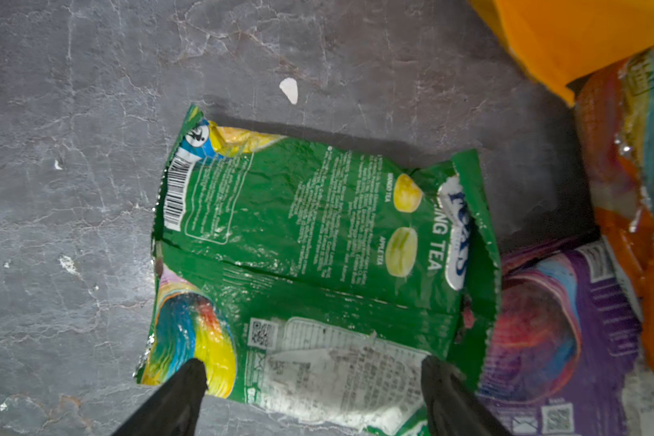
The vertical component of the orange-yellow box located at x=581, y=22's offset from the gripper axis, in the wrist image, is ten centimetres up.
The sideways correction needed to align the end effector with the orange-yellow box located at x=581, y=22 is eight centimetres to the right.
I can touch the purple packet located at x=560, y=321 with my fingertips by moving ten centimetres to the right, one centimetre up and two centimetres forward.
